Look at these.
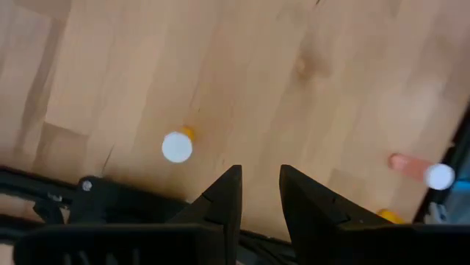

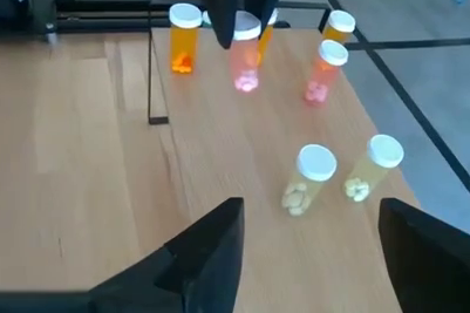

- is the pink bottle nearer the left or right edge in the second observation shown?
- Right.
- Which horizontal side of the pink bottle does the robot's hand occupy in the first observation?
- Left.
